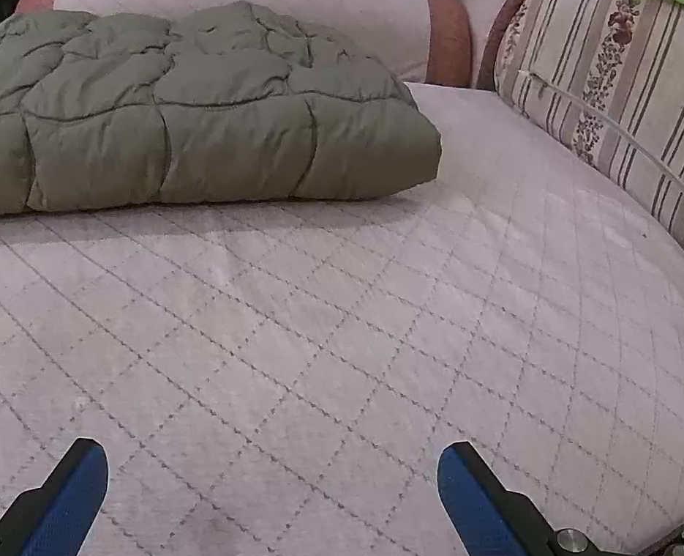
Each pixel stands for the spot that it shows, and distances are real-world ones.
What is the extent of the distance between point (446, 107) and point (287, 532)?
2.062 feet

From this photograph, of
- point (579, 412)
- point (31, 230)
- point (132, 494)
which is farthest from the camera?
point (31, 230)

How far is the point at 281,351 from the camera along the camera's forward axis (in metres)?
0.23

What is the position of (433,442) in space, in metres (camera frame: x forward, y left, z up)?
(0.208, -0.047, -0.079)

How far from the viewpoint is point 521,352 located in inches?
10.39

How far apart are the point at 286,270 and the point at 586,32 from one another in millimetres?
639

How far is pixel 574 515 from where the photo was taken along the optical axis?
0.18 meters

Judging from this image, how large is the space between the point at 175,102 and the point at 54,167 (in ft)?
0.31

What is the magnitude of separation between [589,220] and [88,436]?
0.48 meters

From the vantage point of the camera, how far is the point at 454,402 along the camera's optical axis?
22.8 cm

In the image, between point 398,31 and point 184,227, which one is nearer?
point 184,227

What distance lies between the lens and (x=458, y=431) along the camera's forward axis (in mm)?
215

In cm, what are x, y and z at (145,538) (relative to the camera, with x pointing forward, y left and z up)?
(14.6, 7.6, -10.4)

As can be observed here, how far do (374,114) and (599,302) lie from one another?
226 millimetres

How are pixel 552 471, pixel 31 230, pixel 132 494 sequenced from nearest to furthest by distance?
pixel 132 494 < pixel 552 471 < pixel 31 230

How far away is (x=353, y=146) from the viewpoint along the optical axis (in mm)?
315

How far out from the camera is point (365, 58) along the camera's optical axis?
1.301ft

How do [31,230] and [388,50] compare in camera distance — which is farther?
[388,50]

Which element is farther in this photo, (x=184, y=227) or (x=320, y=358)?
(x=184, y=227)

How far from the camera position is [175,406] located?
0.19 meters

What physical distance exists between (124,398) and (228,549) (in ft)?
0.29

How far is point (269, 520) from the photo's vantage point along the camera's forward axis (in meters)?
0.17

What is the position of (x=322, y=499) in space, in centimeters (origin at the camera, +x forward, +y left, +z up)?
(17.7, 0.6, -9.4)
